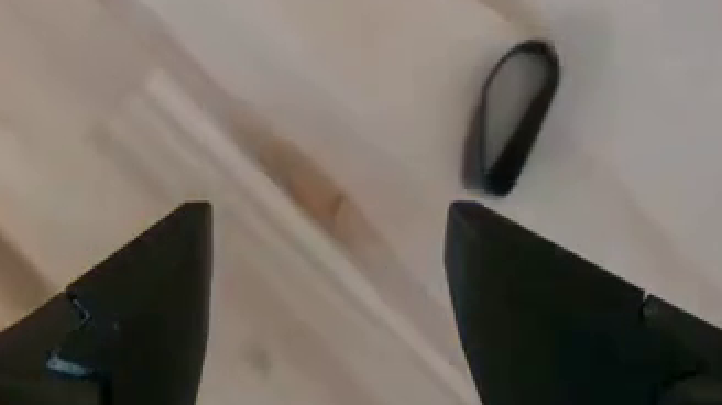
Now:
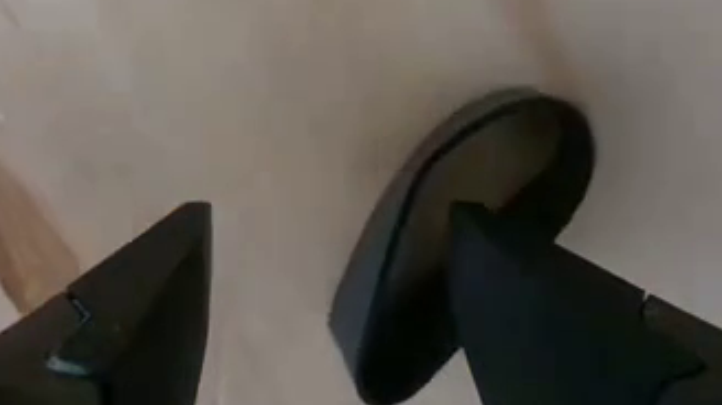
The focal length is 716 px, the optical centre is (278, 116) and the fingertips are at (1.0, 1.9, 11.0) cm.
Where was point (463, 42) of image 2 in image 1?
[482, 23]
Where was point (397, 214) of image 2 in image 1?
[477, 109]
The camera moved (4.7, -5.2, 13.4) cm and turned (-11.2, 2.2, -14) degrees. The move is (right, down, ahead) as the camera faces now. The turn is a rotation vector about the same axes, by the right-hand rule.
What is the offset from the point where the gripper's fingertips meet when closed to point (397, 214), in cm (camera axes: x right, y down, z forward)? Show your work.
Match in image 1: (477, 109)
Lens distortion: small
Without the rotation = (477, 109) rotated by (11.2, -2.2, 14) degrees = (463, 15)
Shift in y = 15 − 214 = -199 px
Pixels from centre = 15 − 116 = -101 px
Depth = (focal length × move down − pixels from centre × move ahead) ÷ shift = (716 × (-5.2) − (-101) × 13.4) ÷ (-199) = (-3723.2 − (-1353.4)) ÷ (-199) = -2369.8 ÷ (-199) = 11.9 cm
Right of the camera = (x − centre x) × depth ÷ focal length = (397 − 278) × 11.9 ÷ 716 = 2.0 cm
Down from the camera = (y − centre y) × depth ÷ focal length = (214 − 116) × 11.9 ÷ 716 = 1.6 cm
From the fingertips = (right, down, depth) − fingertips = (2.0, 1.6, 11.9) − (1.0, 1.9, 11.0) = (1.0, -0.3, 0.9) cm
If I closed now, would that point be between the fingertips? maybe
